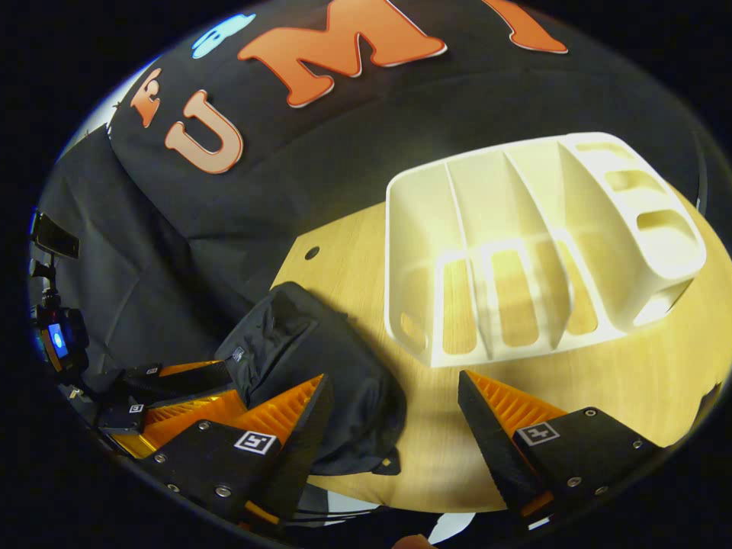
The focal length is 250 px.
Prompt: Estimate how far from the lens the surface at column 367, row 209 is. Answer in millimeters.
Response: around 673mm

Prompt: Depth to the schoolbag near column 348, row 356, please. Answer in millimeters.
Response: around 324mm

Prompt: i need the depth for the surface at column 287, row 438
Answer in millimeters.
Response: around 77mm

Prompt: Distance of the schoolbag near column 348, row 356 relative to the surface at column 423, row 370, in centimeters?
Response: around 11cm

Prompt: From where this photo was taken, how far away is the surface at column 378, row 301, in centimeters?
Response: around 42cm

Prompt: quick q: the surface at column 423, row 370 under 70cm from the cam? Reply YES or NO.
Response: YES

